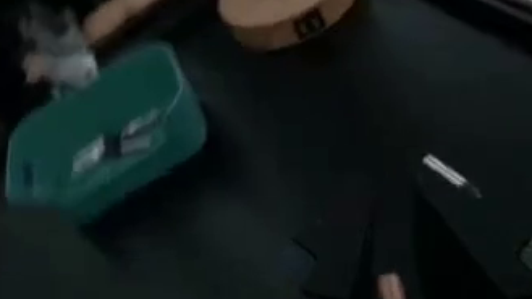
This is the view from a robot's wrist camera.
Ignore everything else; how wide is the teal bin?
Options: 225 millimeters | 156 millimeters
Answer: 156 millimeters
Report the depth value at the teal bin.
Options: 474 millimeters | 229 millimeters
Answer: 474 millimeters
